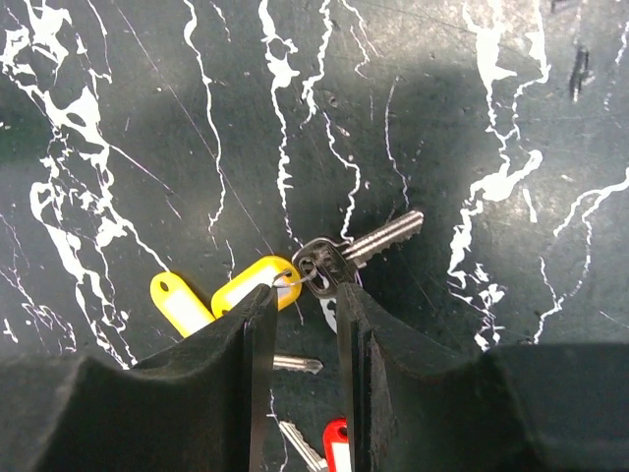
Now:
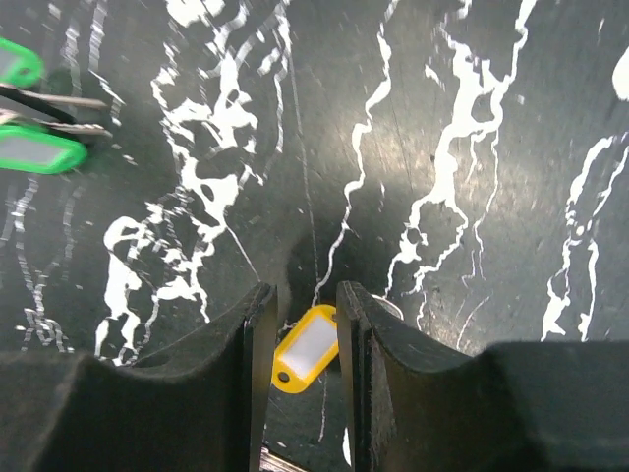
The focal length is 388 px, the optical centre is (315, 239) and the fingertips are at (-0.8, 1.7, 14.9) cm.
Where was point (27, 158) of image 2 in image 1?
out of view
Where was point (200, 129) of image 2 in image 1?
[32, 56]
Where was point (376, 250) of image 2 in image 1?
[250, 89]
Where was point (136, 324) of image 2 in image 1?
[98, 279]
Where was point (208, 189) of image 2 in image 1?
[75, 115]
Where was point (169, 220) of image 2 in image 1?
[65, 167]
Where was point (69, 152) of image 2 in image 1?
out of view
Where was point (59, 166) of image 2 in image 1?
out of view
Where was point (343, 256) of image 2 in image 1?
[222, 116]
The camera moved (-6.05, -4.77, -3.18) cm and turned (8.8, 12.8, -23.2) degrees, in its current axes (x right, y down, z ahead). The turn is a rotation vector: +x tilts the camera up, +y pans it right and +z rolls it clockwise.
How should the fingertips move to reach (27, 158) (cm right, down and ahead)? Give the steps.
Match in image 1: out of view, so can't triangulate
Depth ≈ 15.6 cm
Right of the camera ≈ -11.8 cm
Down from the camera ≈ -3.3 cm
Offset = (right, down, depth) − fingertips = (-11.8, -3.3, 15.6) − (-0.8, 1.7, 14.9) = (-11.0, -5.0, 0.7) cm
Would the fingertips close on that exact spot? no
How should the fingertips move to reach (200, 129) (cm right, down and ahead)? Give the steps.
Match in image 1: (32, 56)
Lens distortion: small
Corrected for the turn = (32, 56) rotated by (-8.8, -12.8, 23.2) degrees = (10, -23)
Disparity in x = 10 − 200 = -190 px
Pixels from centre = 10 − 315 = -305 px
Depth = (focal length × move right − pixels from centre × move ahead) ÷ disparity = (388 × (-6.05) − (-305) × (-3.18)) ÷ (-190) = (-2347.4 − 969.9) ÷ (-190) = -3317.3 ÷ (-190) = 17.5 cm
Right of the camera = (x − centre x) × depth ÷ focal length = (200 − 315) × 17.5 ÷ 388 = -5.2 cm
Down from the camera = (y − centre y) × depth ÷ focal length = (129 − 239) × 17.5 ÷ 388 = -5.0 cm
Offset = (right, down, depth) − fingertips = (-5.2, -5.0, 17.5) − (-0.8, 1.7, 14.9) = (-4.4, -6.7, 2.6) cm
Would the fingertips close on that exact spot? no
